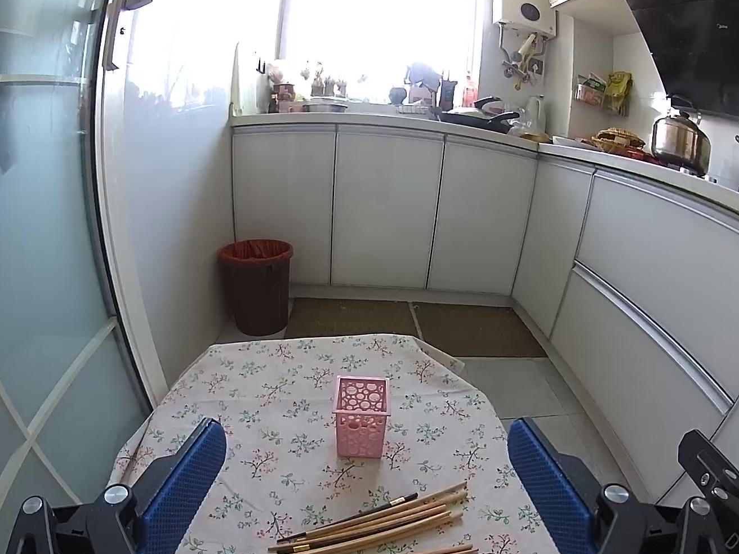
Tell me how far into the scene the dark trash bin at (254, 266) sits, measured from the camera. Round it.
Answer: 1.09 metres.
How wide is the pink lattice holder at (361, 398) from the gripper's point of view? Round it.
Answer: 0.07 metres.
